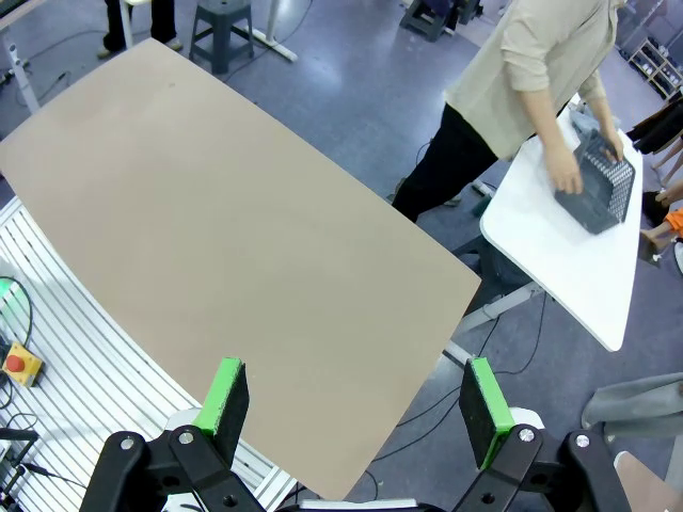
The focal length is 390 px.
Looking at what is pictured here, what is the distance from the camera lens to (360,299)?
790 mm

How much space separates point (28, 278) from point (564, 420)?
2.394 m

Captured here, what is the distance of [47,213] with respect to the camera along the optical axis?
2.228 feet

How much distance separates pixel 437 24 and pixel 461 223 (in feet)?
6.036

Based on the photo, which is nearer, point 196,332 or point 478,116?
point 196,332

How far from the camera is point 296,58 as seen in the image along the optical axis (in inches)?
90.29

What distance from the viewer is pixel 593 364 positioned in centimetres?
195.1

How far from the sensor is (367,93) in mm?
2333

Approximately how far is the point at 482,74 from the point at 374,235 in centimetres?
60.6

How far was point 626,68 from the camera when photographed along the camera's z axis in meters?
4.336

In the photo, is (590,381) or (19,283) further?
(590,381)

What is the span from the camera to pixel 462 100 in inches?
42.96

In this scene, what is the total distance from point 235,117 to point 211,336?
0.543 meters

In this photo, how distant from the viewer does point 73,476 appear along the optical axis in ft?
1.989

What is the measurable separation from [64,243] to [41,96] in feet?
6.772

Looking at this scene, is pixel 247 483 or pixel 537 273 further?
pixel 537 273

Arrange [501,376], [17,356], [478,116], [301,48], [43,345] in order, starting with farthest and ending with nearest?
[301,48], [501,376], [478,116], [43,345], [17,356]

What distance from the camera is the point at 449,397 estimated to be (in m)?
1.686

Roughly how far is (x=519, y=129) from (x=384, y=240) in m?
0.608

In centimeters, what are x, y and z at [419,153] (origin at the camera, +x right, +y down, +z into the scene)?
(46.0, -66.4, 222.3)

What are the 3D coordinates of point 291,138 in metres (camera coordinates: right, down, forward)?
(-0.126, -0.309, 0.910)

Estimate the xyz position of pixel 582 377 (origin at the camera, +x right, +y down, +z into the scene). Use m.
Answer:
(1.397, 0.661, 1.894)

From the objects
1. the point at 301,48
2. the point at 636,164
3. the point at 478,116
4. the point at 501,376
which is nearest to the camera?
the point at 478,116
